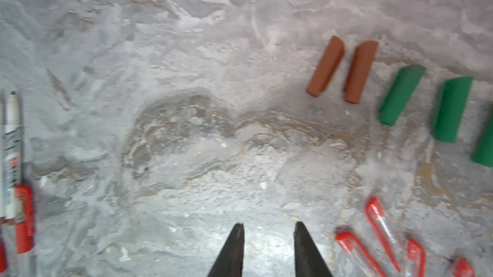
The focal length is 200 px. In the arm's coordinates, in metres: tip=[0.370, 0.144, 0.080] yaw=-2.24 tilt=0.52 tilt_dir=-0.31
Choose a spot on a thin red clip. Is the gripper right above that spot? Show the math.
Thin red clip: pixel (349, 243)
Spot straight below the gripper: (288, 190)
Offset right in the picture: about 0.048 m
Offset up in the picture: about -0.036 m
Picture right, in the arm's axes = (cos(yaw), sin(yaw)) = (cos(-2.24), sin(-2.24)) = (-0.620, -0.784)
Picture up, in the arm's axes = (-sin(yaw), cos(yaw)) = (0.784, -0.620)
Move = offset right * picture right + offset up * picture up = 0.048 * (-0.620, -0.784) + (-0.036) * (0.784, -0.620) = (-0.058, -0.015) m
New position = tip + move = (0.370, 0.144) + (-0.058, -0.015) = (0.312, 0.129) m
Length of the move = sqrt((-0.058)^2 + (-0.015)^2) = 0.060 m
Lined up (within 0.02 m)? 0.060 >= 0.02, so no
